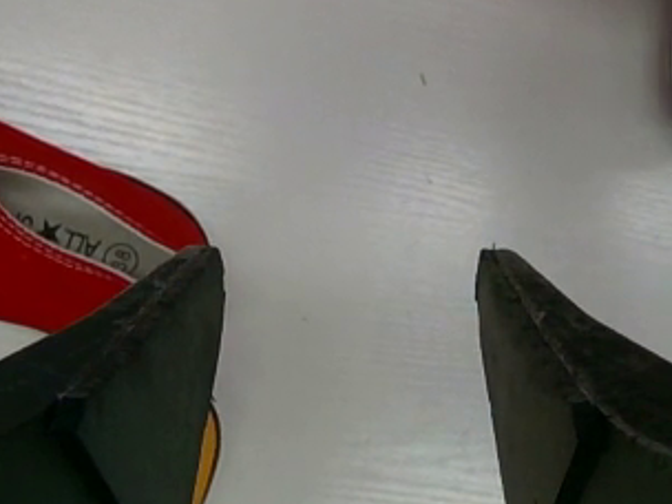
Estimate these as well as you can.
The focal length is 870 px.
Depth of the spot at pixel (215, 82) from the viewer?
Options: 0.354 m | 0.218 m
0.354 m
Could you estimate how far the spot at pixel (317, 3) is from the camera?
Options: 0.700 m | 0.360 m
0.360 m
What's the depth to the spot at pixel (213, 87)?
Options: 0.354 m | 1.027 m | 0.603 m
0.354 m
